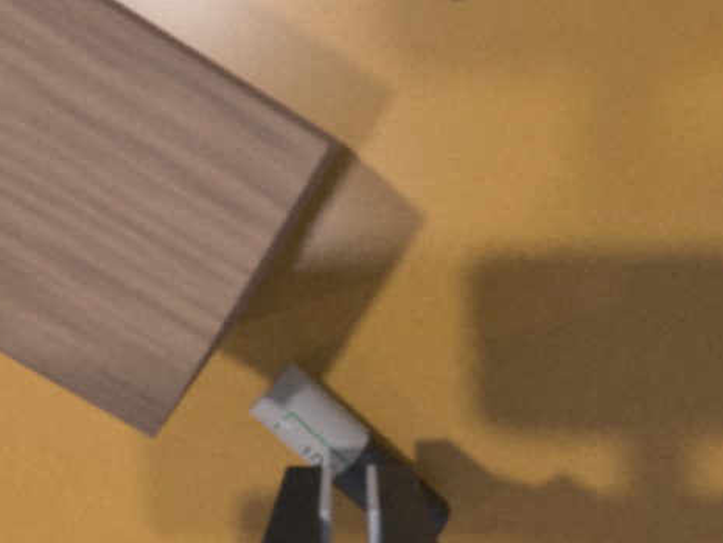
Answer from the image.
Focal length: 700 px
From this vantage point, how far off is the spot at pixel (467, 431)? 17 centimeters
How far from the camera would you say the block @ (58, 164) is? 9 centimeters
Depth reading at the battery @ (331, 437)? 15 centimeters
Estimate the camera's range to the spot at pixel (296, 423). 15 centimeters
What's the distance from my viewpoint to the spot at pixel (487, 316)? 16 centimeters
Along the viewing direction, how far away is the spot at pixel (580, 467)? 17 centimeters
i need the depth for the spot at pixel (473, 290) 16 centimeters
